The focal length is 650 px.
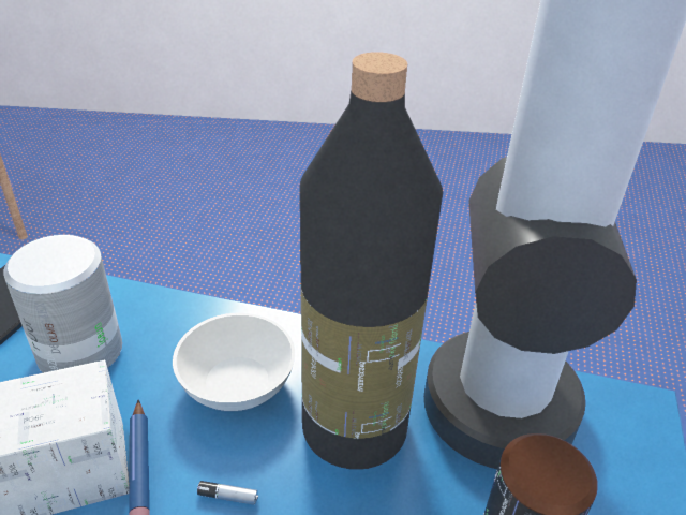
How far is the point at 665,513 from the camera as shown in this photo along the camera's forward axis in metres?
0.491

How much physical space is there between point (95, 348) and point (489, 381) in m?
0.328

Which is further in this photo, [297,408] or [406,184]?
[297,408]

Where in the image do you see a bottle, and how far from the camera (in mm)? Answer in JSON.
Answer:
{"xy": [366, 270], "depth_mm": 388}

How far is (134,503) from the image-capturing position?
46.9 cm

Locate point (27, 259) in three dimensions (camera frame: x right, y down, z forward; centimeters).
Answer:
(-25.5, 0.1, 52.9)

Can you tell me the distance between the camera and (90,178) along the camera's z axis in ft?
8.379

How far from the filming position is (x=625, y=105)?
0.350 metres

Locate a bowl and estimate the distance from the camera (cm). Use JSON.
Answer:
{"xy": [234, 361], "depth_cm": 59.1}

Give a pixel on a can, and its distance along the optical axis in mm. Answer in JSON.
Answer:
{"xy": [64, 303], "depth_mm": 515}

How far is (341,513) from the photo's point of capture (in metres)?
0.483

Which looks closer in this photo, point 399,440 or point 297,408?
point 399,440

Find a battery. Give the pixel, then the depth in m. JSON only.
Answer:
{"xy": [227, 493], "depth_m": 0.482}

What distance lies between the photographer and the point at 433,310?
202.5 centimetres

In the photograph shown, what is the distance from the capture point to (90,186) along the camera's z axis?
8.241 ft

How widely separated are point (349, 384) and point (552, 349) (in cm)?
13.9

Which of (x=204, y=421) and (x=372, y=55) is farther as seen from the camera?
(x=204, y=421)

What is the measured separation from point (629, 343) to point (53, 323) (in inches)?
70.56

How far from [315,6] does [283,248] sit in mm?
1075

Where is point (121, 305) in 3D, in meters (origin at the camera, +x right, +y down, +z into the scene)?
(-0.220, 0.047, 0.650)

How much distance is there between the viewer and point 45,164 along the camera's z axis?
8.610 feet
